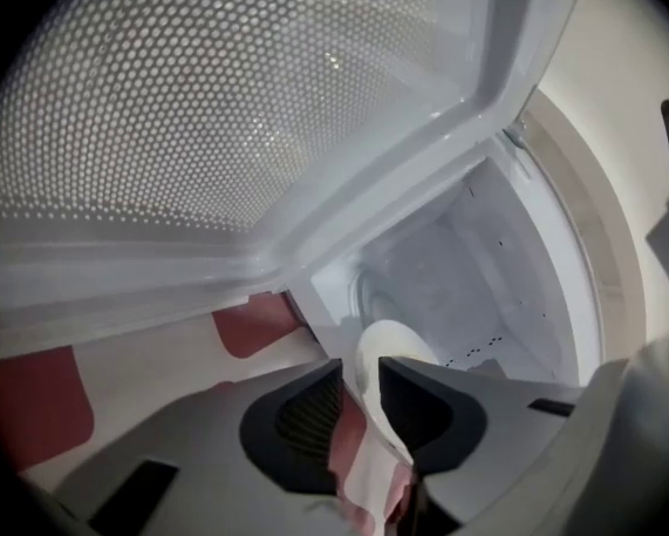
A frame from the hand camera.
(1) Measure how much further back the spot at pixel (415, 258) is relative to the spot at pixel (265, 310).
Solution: 18.7 centimeters
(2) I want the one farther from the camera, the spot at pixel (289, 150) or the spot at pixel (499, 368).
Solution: The spot at pixel (499, 368)
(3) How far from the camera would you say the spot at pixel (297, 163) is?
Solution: 6.3 centimeters
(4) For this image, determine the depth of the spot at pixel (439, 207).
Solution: 23.4 centimeters
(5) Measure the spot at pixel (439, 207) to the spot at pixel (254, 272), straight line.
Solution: 26.2 centimeters
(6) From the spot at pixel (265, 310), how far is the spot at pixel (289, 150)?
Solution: 14.2 centimeters
